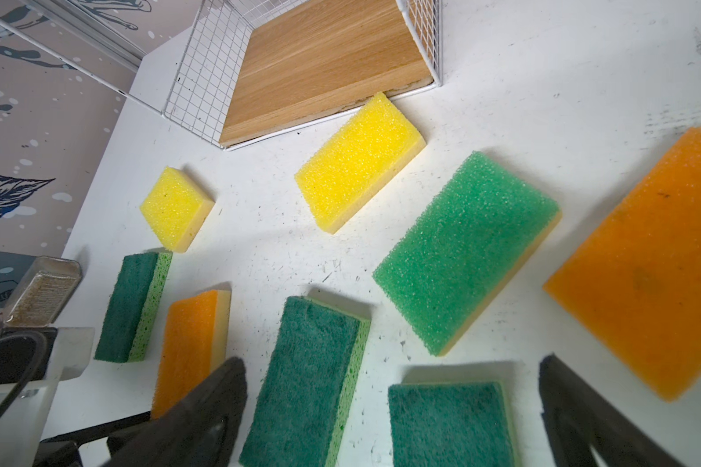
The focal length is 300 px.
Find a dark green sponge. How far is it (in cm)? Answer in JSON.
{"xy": [452, 426], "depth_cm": 16.5}
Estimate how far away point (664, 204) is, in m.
0.155
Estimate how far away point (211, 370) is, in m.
0.268
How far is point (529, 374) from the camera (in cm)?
17.4
